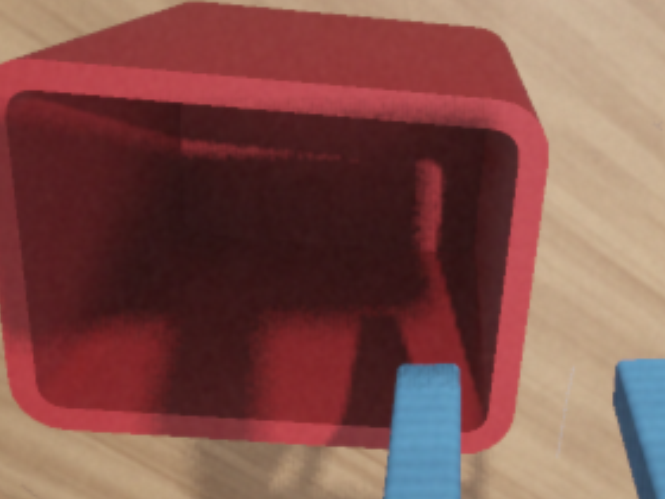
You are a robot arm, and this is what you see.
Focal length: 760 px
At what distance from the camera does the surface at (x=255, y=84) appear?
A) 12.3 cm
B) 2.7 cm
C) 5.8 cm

A

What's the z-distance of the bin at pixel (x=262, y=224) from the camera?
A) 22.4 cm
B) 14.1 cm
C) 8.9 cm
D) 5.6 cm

A

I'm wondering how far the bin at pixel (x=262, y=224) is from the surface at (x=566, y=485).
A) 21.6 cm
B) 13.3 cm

B

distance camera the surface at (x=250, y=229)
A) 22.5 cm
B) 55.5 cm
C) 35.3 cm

A

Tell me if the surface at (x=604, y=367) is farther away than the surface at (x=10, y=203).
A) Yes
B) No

A

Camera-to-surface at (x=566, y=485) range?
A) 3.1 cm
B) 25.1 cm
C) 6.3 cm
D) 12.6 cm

B

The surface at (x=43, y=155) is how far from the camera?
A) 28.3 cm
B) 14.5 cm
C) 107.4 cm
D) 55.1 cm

B

